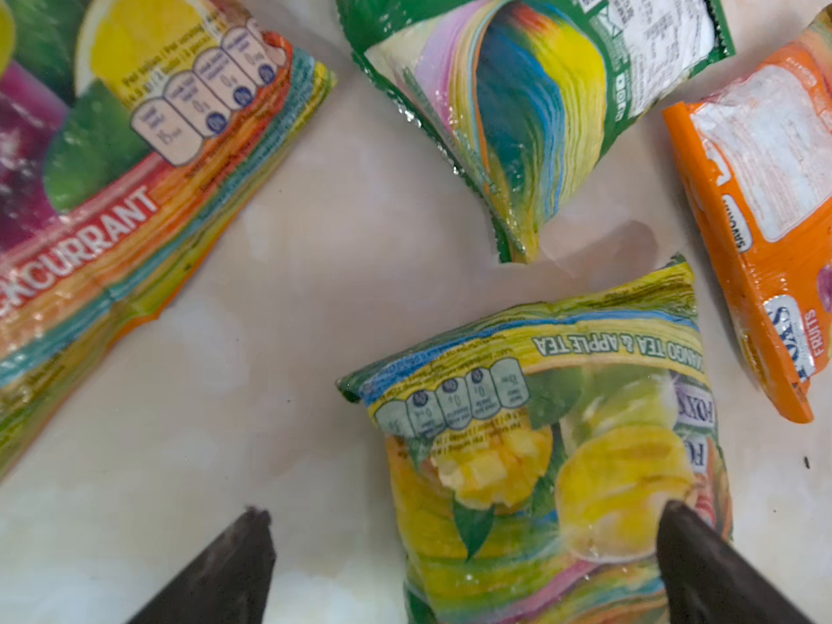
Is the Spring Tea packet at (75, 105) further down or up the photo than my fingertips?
Up.
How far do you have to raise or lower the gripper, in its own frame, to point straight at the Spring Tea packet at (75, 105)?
Up 78 mm.
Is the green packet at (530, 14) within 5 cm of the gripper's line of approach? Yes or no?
No.
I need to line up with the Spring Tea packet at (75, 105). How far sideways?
Left 74 mm.
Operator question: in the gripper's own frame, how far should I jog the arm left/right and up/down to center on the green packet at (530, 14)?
Right 18 mm / up 94 mm.
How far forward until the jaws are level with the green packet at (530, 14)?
About 89 mm.
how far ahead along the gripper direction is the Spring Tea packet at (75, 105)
About 25 mm.
